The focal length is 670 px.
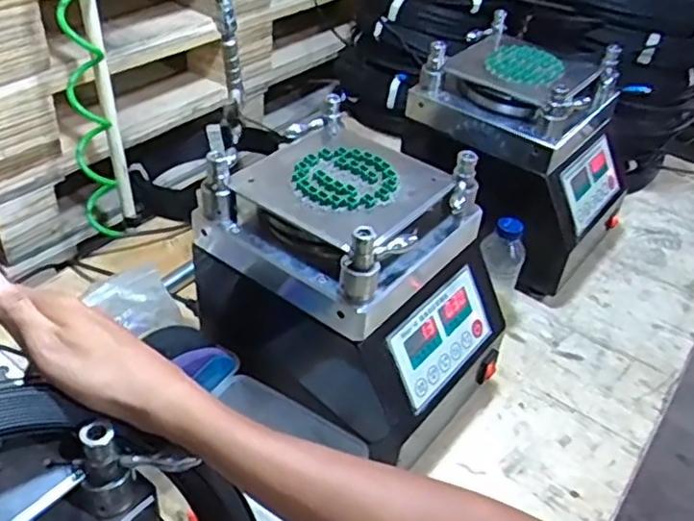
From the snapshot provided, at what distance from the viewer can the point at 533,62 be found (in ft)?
2.959

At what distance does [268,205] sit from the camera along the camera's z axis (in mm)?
631

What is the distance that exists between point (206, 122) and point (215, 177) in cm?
59.6

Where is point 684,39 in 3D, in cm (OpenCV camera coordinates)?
(49.0, -32.0, 97.2)

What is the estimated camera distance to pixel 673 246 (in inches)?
43.41

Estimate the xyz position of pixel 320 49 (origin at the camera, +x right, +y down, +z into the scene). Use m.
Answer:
(-0.053, -0.424, 1.346)

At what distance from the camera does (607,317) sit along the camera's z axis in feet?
3.140

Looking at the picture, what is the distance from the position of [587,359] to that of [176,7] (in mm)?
853

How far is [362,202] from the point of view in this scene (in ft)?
2.095

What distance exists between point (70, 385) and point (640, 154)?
107.5 centimetres

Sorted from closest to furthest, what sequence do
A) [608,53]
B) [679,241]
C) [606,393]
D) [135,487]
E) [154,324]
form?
[135,487] → [154,324] → [606,393] → [608,53] → [679,241]

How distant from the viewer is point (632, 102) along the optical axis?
3.392 feet

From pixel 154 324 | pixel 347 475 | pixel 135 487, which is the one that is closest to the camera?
pixel 347 475

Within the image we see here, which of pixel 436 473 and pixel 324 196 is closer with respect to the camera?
pixel 324 196

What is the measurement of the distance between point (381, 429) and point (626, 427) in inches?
13.33

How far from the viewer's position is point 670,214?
116.9 cm

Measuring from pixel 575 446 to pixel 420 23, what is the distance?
0.779 meters

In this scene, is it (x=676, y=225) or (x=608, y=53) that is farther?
(x=676, y=225)

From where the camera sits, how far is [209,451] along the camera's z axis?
1.253 ft

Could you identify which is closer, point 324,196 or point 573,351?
point 324,196

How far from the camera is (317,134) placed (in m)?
0.756

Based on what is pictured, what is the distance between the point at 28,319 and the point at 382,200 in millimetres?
345

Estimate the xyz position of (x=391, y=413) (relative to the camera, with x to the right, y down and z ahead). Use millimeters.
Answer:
(43, 147, 643)
